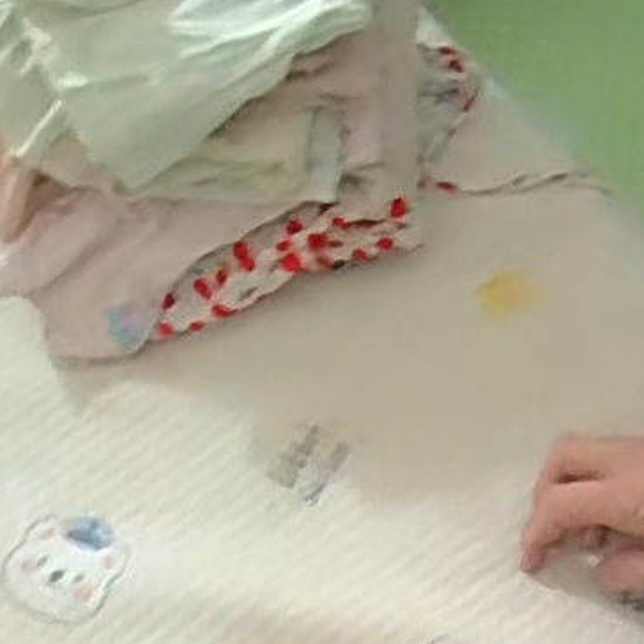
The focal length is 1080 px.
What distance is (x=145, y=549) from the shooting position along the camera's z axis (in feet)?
1.843

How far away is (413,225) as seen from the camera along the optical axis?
613 mm

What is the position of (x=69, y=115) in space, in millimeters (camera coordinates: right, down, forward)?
(-115, -95, 509)

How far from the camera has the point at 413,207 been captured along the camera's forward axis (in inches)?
24.26

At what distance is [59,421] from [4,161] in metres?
0.144

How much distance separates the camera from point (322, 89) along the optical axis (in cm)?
53.8

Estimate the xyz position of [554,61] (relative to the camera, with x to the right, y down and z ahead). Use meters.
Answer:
(0.311, -0.349, 1.416)

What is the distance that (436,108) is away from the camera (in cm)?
67.2

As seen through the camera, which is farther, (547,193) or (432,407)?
(547,193)

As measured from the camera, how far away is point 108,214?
58.1cm

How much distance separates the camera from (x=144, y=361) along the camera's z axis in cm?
60.4

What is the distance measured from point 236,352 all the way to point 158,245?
0.234 ft

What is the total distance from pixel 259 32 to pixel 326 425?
0.674 ft

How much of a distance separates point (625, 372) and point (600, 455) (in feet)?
0.276

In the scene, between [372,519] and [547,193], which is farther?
[547,193]

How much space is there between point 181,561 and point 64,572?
5.7 cm

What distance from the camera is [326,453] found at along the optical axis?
0.575m

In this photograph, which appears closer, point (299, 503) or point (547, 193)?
point (299, 503)

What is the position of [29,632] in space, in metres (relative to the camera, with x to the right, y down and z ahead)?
(-0.140, 0.150, 0.548)

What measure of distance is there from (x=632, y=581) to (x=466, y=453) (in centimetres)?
10.9

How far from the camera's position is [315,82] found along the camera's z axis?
535 millimetres
